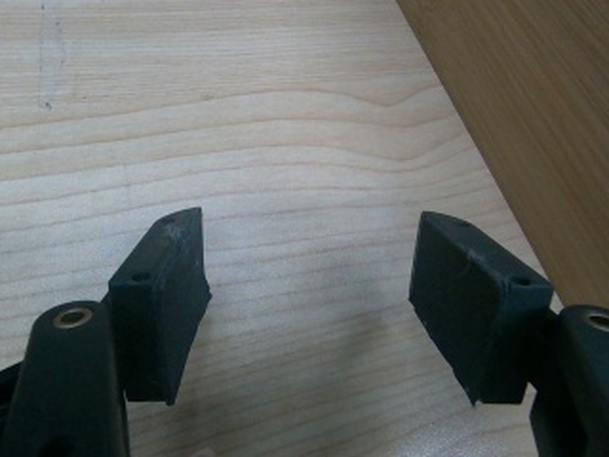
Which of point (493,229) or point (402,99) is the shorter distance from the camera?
Point (493,229)

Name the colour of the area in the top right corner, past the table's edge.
Brown.

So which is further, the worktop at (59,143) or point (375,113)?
Point (375,113)

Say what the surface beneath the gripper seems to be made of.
It seems to be made of wood or a wood-effect laminate.

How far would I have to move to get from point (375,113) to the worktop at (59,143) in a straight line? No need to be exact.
About 4 inches

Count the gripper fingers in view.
Two gripper fingers.

